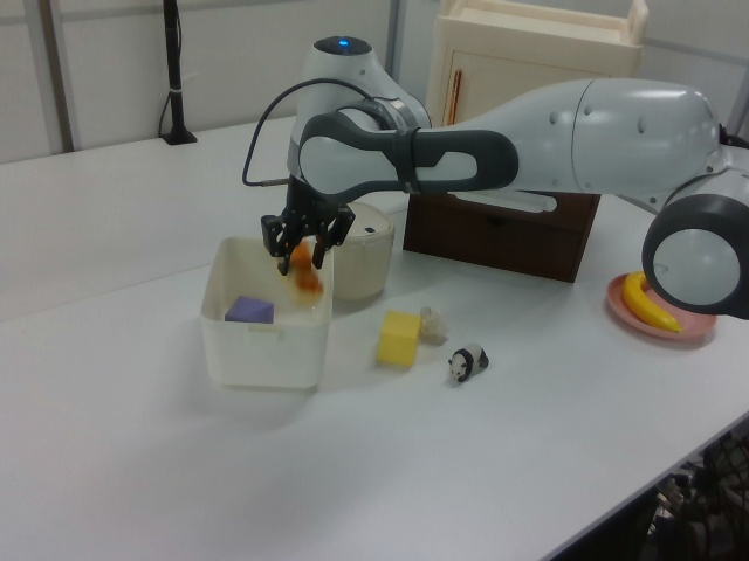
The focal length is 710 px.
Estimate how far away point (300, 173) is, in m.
0.92
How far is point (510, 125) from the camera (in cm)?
68.4
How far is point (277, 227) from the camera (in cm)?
99.2
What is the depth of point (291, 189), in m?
0.96
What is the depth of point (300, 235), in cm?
100.6
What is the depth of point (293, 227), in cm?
99.7
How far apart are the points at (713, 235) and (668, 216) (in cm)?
4.2
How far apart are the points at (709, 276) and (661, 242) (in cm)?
4.7
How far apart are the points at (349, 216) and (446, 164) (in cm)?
34.6
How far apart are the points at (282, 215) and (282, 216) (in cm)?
0.2
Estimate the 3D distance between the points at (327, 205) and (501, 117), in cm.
33.2
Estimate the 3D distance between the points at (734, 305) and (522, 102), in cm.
27.1
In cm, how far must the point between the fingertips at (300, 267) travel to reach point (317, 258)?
2.9
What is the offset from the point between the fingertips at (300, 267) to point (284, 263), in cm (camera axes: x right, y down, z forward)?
-1.9, -0.5, -3.3
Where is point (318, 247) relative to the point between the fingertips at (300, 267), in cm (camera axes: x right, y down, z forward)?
2.9, -3.0, -0.9
